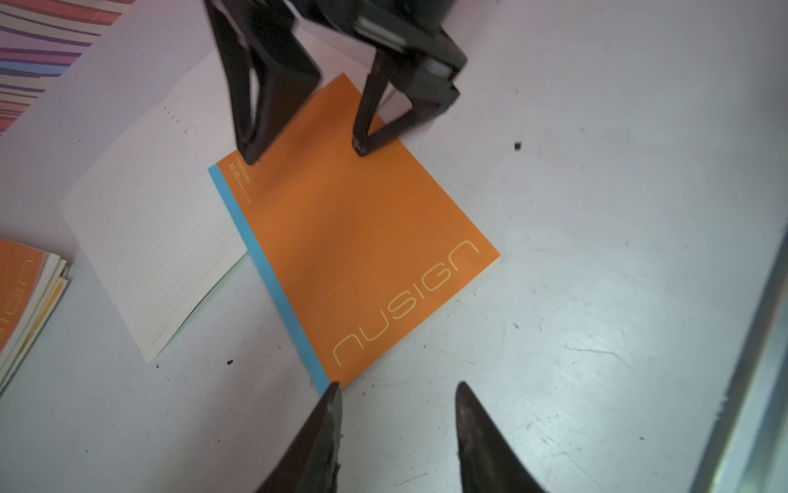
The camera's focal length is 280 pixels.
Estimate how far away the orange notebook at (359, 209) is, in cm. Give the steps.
Real size ≈ 15.2 cm
Edge pixels: (267, 286), (417, 161)
Size in the image = √((417 − 267)² + (286 − 161)²) = 195 px
Depth = focal length × real size / size in the image = 280 × 15.2 / 195 = 21.8 cm
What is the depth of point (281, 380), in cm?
19.4
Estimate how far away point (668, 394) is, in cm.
15.7
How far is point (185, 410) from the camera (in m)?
0.199
